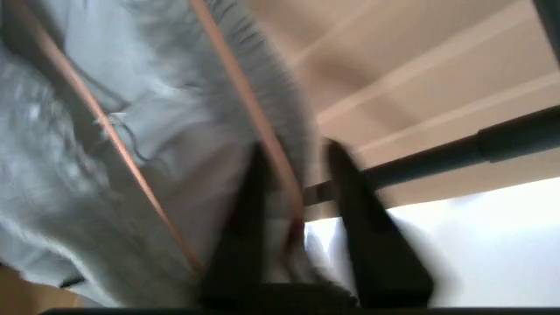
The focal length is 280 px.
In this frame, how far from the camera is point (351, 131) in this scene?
2.191 ft
